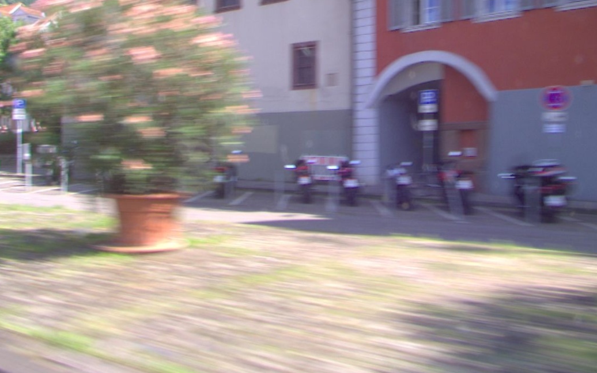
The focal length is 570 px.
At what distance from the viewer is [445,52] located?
17531 mm

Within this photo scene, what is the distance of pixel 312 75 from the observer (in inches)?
839

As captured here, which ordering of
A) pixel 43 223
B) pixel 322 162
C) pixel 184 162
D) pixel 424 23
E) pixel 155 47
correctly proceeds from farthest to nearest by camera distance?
pixel 322 162 → pixel 424 23 → pixel 43 223 → pixel 184 162 → pixel 155 47

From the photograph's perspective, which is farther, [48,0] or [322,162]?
[322,162]

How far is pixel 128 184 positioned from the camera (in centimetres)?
614

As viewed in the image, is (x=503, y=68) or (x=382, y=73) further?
(x=382, y=73)

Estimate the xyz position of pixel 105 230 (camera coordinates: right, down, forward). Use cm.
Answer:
(-244, 52, 766)

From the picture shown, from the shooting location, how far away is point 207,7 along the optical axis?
6.02 m

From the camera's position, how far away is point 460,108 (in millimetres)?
17718

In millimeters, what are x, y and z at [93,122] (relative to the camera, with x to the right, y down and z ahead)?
(-1827, -563, 5333)

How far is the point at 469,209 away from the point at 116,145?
9134mm

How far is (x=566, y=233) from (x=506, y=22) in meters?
7.96

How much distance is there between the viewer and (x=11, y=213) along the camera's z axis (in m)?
9.68

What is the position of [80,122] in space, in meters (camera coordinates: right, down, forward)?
(-1.92, -0.56, 5.28)

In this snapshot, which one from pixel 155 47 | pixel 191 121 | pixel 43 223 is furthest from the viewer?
pixel 43 223

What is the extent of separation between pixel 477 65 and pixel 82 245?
44.2ft

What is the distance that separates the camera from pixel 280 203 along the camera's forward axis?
14.7m

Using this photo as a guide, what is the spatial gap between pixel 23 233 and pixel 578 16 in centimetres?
1418

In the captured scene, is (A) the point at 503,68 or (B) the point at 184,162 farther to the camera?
(A) the point at 503,68

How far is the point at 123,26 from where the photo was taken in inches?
238

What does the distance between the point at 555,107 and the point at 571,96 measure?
205 cm

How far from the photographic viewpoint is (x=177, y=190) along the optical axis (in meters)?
6.71

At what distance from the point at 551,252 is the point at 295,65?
48.3ft
